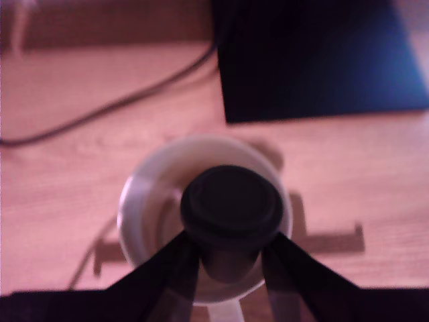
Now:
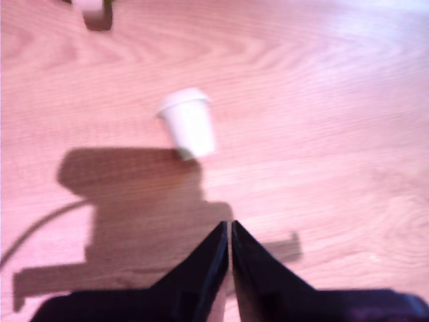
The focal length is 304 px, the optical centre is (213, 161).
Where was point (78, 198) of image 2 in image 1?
out of view
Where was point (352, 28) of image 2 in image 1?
out of view
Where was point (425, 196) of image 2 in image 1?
out of view
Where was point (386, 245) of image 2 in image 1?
out of view
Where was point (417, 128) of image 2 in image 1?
out of view
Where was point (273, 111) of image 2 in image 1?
out of view
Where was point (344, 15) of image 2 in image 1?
out of view
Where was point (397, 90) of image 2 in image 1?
out of view
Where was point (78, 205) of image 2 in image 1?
out of view
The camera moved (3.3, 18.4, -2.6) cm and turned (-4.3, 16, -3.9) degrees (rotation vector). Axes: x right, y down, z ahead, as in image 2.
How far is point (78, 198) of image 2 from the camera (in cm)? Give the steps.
Same point in image 1: out of view, so can't triangulate
Depth: about 19.2 cm
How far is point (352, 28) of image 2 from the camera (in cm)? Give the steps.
Same point in image 1: out of view, so can't triangulate
Depth: about 32.1 cm
